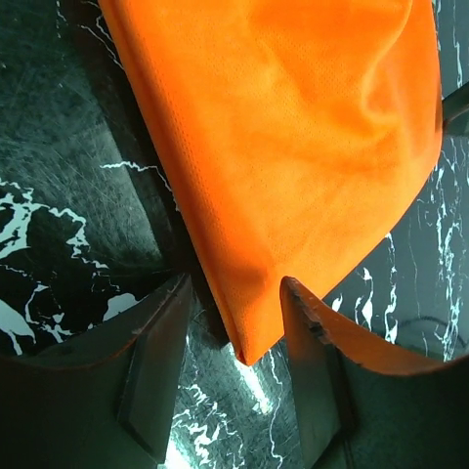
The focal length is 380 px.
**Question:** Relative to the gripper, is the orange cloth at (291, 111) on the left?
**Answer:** Nope.

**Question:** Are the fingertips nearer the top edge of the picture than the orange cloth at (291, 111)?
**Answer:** Nope.

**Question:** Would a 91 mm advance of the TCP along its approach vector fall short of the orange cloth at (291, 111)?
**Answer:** Nope.

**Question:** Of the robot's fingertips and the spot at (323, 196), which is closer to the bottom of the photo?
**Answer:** The robot's fingertips.

